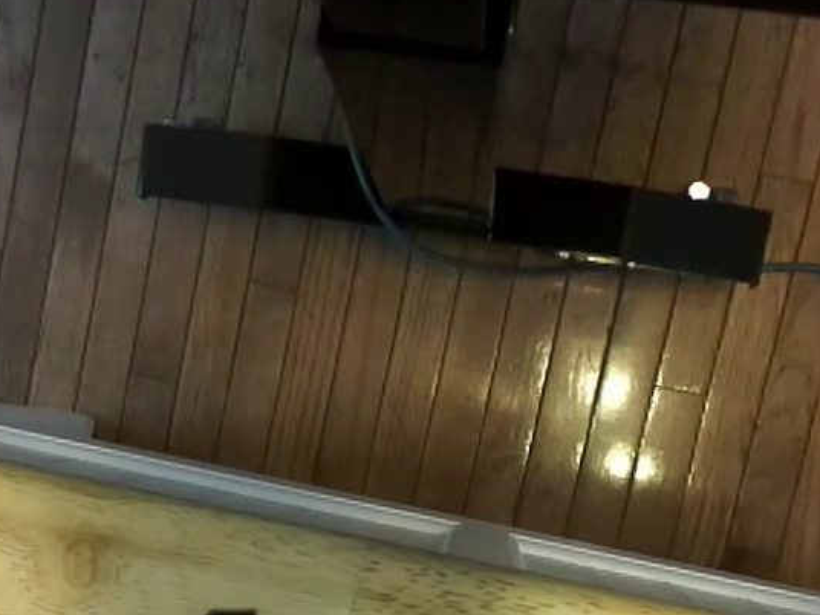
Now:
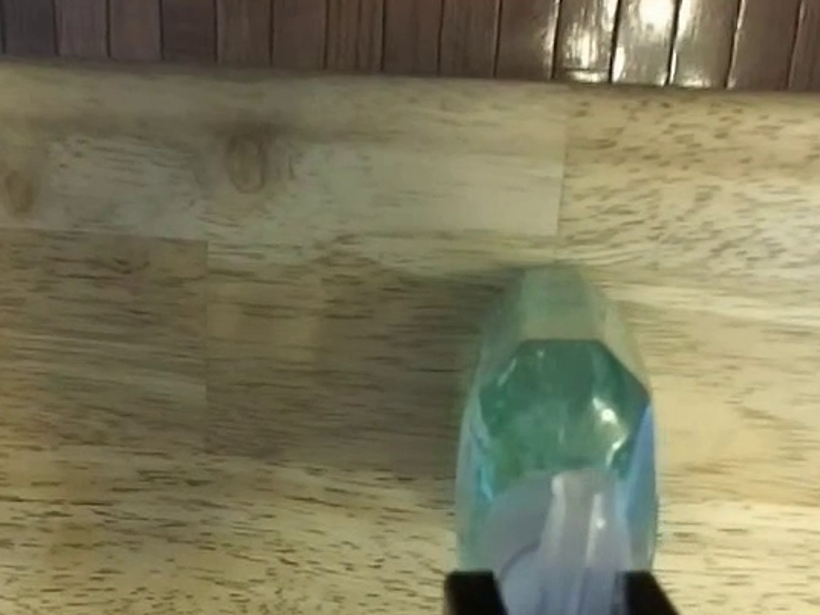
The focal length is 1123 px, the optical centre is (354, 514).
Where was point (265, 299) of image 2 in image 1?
out of view
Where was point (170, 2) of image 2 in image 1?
[144, 334]
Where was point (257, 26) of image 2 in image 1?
[219, 366]
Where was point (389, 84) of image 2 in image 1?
[213, 518]
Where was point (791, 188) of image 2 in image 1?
out of view
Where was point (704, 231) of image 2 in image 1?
out of view
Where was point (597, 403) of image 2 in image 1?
out of view
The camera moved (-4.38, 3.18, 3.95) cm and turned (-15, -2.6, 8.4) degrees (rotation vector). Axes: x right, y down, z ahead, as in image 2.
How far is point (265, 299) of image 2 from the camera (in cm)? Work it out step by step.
Match in image 1: out of view, so can't triangulate
Depth by eye ~ 32.3 cm
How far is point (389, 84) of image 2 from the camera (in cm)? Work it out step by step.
Match in image 1: (213, 518)
Lens distortion: small
Without the rotation = (213, 518) rotated by (15, 2.6, -8.4) degrees = (241, 237)
Disparity in y = 237 - 84 = 153 px
Pixels from centre = 237 - 514 = -277 px
Depth = (focal length * move down - pixels from centre * move ahead) / disparity = (1123 * 3.18 - (-277) * 3.95) / 153 = (3571.14 - (-1094.15)) / 153 = 4665.29 / 153 = 30.5 cm
